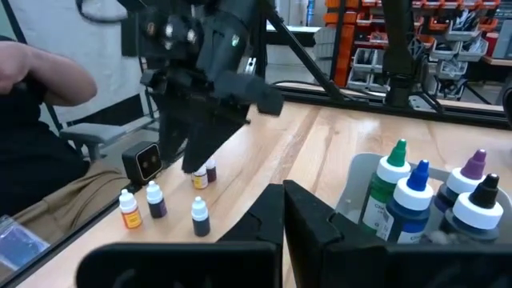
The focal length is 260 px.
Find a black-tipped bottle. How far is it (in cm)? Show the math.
Pixel: (472, 219)
Opposite edges: (468, 237), (483, 180)
Apparent span = sqrt((483 - 468)^2 + (237 - 180)^2) = 59 px
True span ≈ 4.5 cm
Depth = focal length * true span / apparent span = 260 * 4.5 / 59 = 19.8 cm
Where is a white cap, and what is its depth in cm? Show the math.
Pixel: (200, 209)
Opposite edges: (199, 197), (199, 220)
Apparent span = 220 - 197 = 23 px
True span ≈ 2.5 cm
Depth = focal length * true span / apparent span = 260 * 2.5 / 23 = 28.3 cm
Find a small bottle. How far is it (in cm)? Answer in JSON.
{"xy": [132, 218], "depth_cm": 29.7}
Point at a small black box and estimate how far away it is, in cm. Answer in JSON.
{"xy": [141, 156], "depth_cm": 35.8}
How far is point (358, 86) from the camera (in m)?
2.305
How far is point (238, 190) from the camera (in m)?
0.368
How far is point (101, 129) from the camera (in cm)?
77.5
